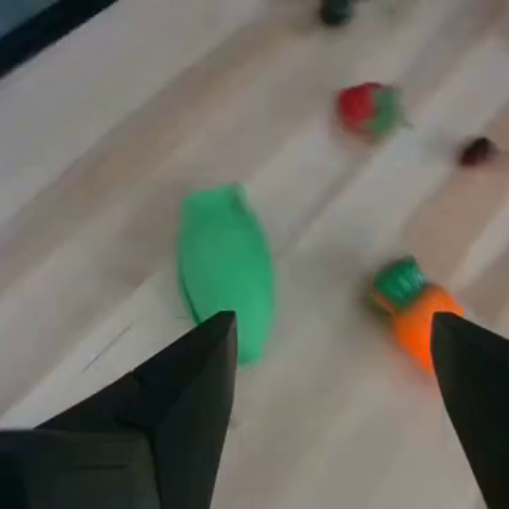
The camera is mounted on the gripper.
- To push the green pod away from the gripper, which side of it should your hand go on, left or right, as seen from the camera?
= right
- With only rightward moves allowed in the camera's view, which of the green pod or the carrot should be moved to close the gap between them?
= the green pod
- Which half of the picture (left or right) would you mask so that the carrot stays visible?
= left
